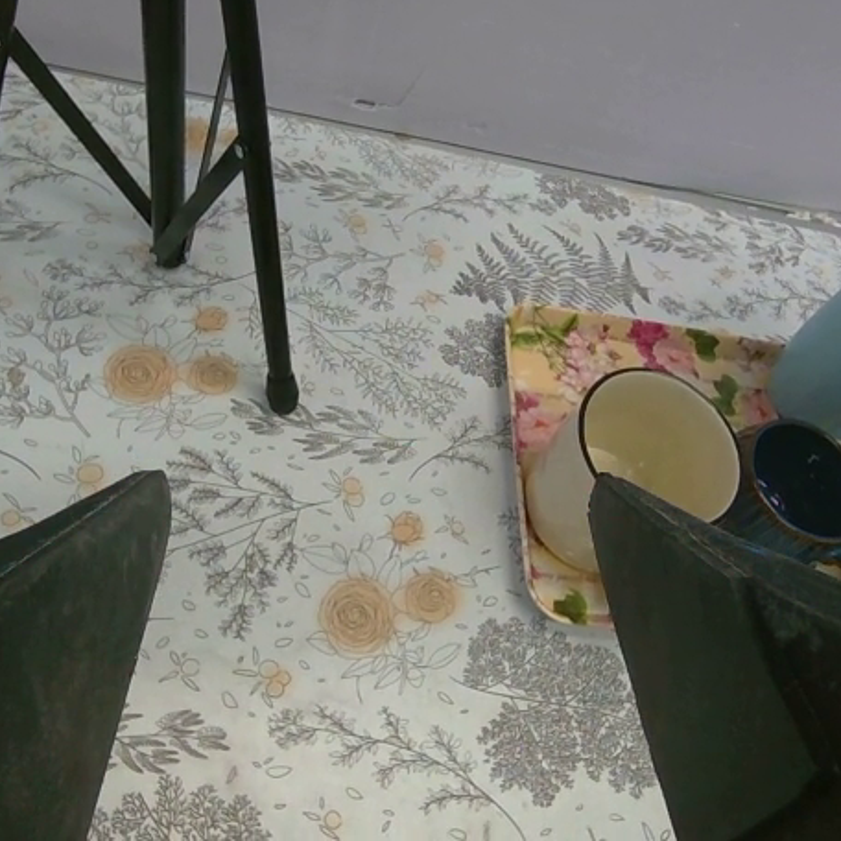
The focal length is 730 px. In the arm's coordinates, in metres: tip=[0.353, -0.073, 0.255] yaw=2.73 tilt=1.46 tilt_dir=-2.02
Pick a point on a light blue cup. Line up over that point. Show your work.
Light blue cup: pixel (817, 388)
Where the gripper would land: (261, 707)
Gap right in the image ≈ 0.335 m
Gap up in the image ≈ 0.199 m
Image right, in the arm's axes = (cos(yaw), sin(yaw)) = (cos(2.73), sin(2.73)) = (-0.916, 0.400)
Image up, in the arm's axes = (-sin(yaw), cos(yaw)) = (-0.400, -0.916)
Move = gap right * image right + gap up * image up = 0.335 * (-0.916, 0.400) + 0.199 * (-0.400, -0.916) = (-0.386, -0.048) m
New position = tip + move = (0.353, -0.073) + (-0.386, -0.048) = (-0.033, -0.121) m
Distance to move = sqrt((-0.386)^2 + (-0.048)^2) = 0.389 m
Already lined up (within 0.02 m)? 0.389 >= 0.02, so no
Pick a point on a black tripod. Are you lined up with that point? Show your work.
Black tripod: pixel (170, 213)
Where the gripper would land: (261, 707)
Gap right in the image ≈ -0.081 m
Gap up in the image ≈ 0.245 m
Image right, in the arm's axes = (cos(yaw), sin(yaw)) = (cos(2.73), sin(2.73)) = (-0.916, 0.400)
Image up, in the arm's axes = (-sin(yaw), cos(yaw)) = (-0.400, -0.916)
Move = gap right * image right + gap up * image up = -0.081 * (-0.916, 0.400) + 0.245 * (-0.400, -0.916) = (-0.024, -0.257) m
New position = tip + move = (0.353, -0.073) + (-0.024, -0.257) = (0.329, -0.330) m
Distance to move = sqrt((-0.024)^2 + (-0.257)^2) = 0.258 m
Lined up (within 0.02 m)? 0.258 >= 0.02, so no
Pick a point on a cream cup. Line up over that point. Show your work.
Cream cup: pixel (642, 426)
Where the gripper would land: (261, 707)
Gap right in the image ≈ 0.189 m
Gap up in the image ≈ 0.142 m
Image right, in the arm's axes = (cos(yaw), sin(yaw)) = (cos(2.73), sin(2.73)) = (-0.916, 0.400)
Image up, in the arm's axes = (-sin(yaw), cos(yaw)) = (-0.400, -0.916)
Move = gap right * image right + gap up * image up = 0.189 * (-0.916, 0.400) + 0.142 * (-0.400, -0.916) = (-0.230, -0.054) m
New position = tip + move = (0.353, -0.073) + (-0.230, -0.054) = (0.123, -0.127) m
Distance to move = sqrt((-0.230)^2 + (-0.054)^2) = 0.236 m
Already lined up (within 0.02 m)? 0.236 >= 0.02, so no
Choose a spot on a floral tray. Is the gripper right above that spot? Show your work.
Floral tray: pixel (559, 351)
Where the gripper would land: (261, 707)
Gap right in the image ≈ 0.176 m
Gap up in the image ≈ 0.230 m
Image right, in the arm's axes = (cos(yaw), sin(yaw)) = (cos(2.73), sin(2.73)) = (-0.916, 0.400)
Image up, in the arm's axes = (-sin(yaw), cos(yaw)) = (-0.400, -0.916)
Move = gap right * image right + gap up * image up = 0.176 * (-0.916, 0.400) + 0.230 * (-0.400, -0.916) = (-0.253, -0.140) m
New position = tip + move = (0.353, -0.073) + (-0.253, -0.140) = (0.100, -0.213) m
Distance to move = sqrt((-0.253)^2 + (-0.140)^2) = 0.289 m
Lined up (within 0.02 m)? 0.289 >= 0.02, so no
